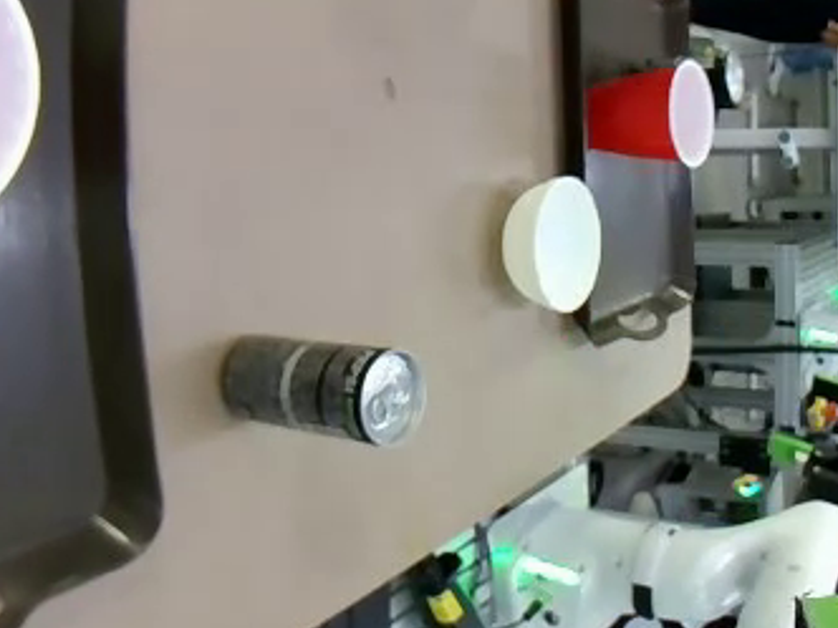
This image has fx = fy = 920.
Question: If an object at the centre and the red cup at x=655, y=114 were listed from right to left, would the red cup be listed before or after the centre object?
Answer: before

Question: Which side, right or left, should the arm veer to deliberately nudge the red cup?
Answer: right

